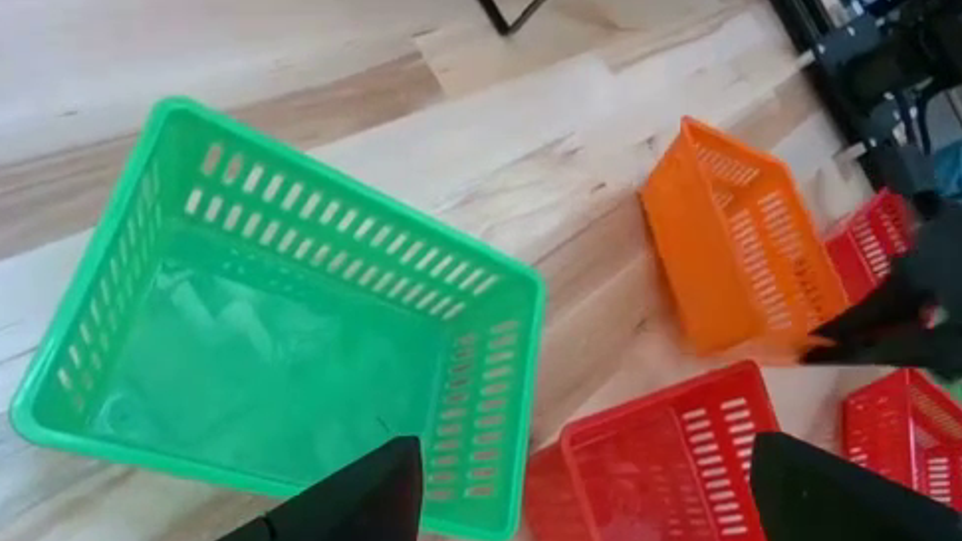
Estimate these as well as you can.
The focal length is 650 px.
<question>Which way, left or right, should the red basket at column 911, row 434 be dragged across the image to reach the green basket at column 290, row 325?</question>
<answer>Left.</answer>
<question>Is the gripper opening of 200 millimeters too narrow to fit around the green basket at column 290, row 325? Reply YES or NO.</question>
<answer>NO.</answer>
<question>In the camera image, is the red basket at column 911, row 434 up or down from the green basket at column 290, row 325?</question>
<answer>Down.</answer>
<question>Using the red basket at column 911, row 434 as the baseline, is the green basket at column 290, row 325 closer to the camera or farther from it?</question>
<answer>Closer.</answer>
